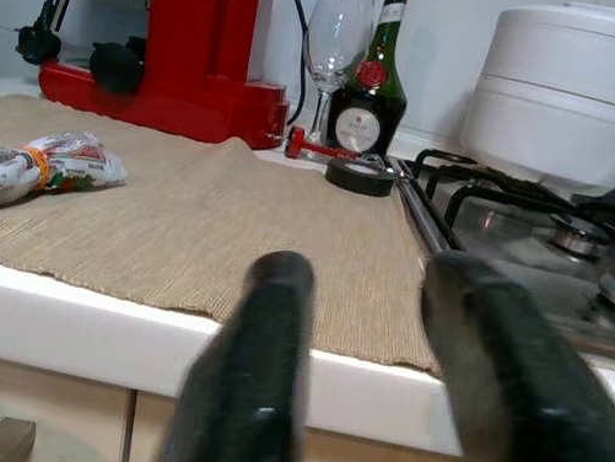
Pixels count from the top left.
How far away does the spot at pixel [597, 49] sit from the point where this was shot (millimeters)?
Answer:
475 millimeters.
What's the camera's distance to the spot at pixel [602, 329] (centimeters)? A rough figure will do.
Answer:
Looks like 26 centimeters.
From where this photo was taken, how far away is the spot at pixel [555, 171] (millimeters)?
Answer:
That's 514 millimeters.
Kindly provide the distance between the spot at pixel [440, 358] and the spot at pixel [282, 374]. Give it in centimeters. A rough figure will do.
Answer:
It's about 4 centimeters.
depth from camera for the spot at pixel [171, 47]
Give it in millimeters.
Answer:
521 millimeters.
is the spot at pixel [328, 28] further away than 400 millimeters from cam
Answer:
Yes
